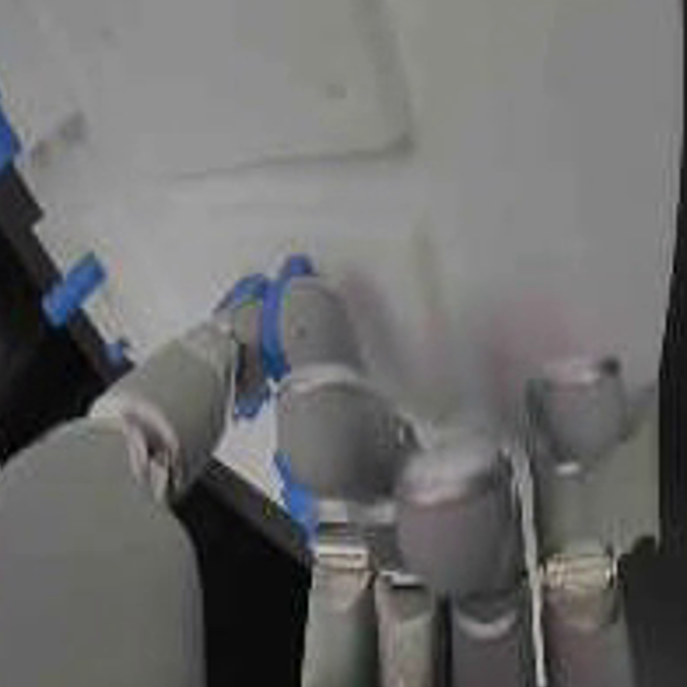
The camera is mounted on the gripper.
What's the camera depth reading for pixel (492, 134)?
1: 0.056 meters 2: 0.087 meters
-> 2
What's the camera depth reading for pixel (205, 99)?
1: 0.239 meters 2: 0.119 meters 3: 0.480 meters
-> 2
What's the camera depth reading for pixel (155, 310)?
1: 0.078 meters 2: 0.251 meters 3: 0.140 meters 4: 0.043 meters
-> 2
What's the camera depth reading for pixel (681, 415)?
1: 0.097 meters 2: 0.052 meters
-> 1
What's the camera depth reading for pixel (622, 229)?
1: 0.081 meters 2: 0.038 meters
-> 1
